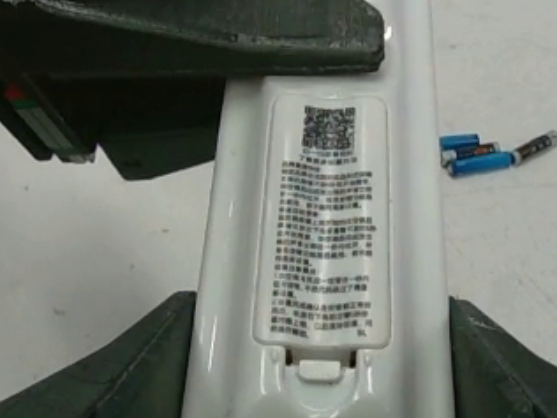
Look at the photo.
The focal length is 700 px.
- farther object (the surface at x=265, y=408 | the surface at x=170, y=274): The surface at x=170, y=274
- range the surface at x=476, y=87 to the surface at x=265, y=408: 44.5 centimeters
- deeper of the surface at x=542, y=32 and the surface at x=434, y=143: The surface at x=542, y=32
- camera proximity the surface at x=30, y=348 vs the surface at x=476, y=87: The surface at x=30, y=348
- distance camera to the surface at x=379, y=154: 14.2 centimeters
